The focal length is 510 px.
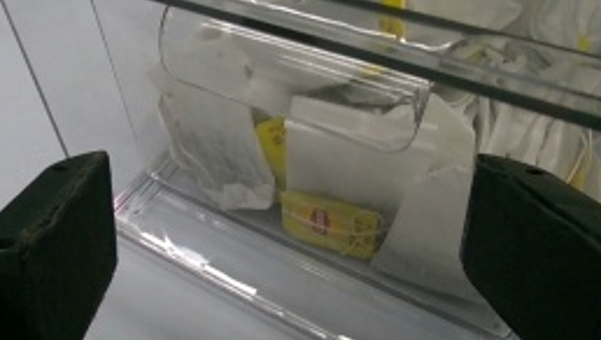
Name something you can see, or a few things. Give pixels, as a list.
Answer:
- clear plastic box (105, 17)

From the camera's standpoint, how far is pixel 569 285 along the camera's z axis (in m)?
0.074

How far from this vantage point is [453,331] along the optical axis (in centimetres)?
16.9

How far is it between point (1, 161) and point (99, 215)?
16.2 centimetres

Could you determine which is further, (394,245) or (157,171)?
(157,171)

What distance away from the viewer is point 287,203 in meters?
0.165

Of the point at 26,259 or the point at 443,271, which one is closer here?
the point at 26,259

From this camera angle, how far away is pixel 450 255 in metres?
0.151

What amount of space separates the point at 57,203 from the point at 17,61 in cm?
23.5

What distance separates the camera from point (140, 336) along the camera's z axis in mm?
163

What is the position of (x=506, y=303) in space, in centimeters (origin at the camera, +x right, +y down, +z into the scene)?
(3.4, 2.2, 8.8)

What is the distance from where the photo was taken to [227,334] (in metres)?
0.165

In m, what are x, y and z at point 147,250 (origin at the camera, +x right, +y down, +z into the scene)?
(-0.057, 0.030, 0.185)

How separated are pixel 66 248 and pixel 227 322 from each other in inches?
4.10

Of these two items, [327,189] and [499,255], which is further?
[327,189]

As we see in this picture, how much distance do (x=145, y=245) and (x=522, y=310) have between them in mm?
138

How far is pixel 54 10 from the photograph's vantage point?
12.2cm

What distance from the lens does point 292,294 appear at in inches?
6.90
